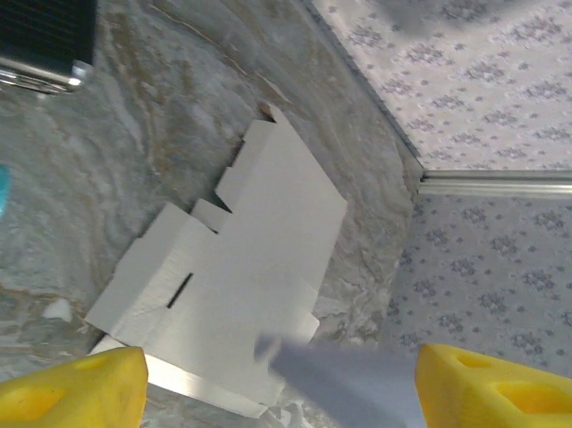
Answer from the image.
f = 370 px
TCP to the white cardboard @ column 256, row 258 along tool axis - 12.2 inches
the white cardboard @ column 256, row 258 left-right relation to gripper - left
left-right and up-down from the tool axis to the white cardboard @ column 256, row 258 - left: 1.0 inches, then down: 5.9 inches
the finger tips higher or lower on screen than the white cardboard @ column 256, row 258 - lower
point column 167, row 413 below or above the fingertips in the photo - below
